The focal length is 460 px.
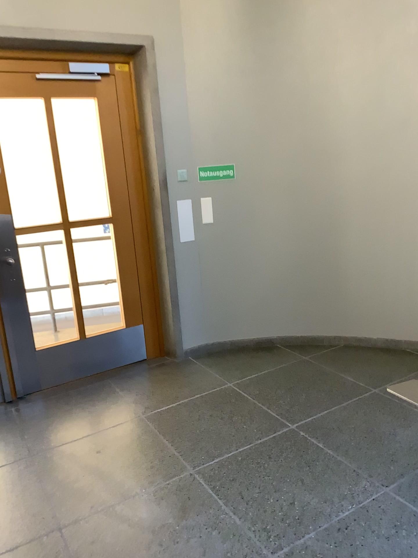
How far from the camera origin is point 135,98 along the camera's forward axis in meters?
3.40

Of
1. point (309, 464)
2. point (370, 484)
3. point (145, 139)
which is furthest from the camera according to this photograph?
point (145, 139)

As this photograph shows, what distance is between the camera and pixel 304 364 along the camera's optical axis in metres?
3.61

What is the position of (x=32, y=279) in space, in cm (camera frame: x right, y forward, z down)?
(-164, 432, 6)

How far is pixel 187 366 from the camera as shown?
148 inches

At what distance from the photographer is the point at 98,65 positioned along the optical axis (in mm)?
3281

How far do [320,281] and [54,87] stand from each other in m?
2.49

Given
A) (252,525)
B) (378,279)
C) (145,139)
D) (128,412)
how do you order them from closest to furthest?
1. (252,525)
2. (128,412)
3. (145,139)
4. (378,279)

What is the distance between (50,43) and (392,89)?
7.85 ft

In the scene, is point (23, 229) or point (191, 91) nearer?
point (23, 229)

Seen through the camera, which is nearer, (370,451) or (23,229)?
(370,451)

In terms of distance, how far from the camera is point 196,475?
239cm

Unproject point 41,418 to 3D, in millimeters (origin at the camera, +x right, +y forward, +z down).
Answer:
(-1102, 3064, 962)

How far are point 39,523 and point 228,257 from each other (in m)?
2.34

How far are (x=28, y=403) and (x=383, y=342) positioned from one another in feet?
9.19

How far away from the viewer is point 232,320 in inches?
156

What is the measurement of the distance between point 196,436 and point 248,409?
1.40 ft

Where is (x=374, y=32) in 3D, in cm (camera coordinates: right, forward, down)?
(120, 333, -172)

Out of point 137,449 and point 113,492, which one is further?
point 137,449

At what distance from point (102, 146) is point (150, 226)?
70cm

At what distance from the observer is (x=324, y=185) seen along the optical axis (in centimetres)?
367

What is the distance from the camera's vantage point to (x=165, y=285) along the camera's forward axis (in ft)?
12.3

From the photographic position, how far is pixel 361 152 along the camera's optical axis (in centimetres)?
353
